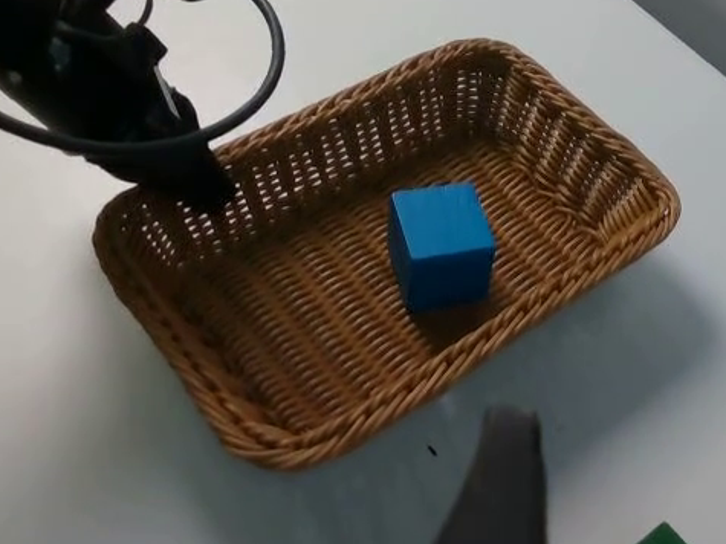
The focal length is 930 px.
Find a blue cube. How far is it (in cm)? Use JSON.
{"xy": [440, 245], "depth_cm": 51.3}
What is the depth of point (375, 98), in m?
0.585
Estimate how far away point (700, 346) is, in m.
0.567
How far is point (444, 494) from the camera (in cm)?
49.0
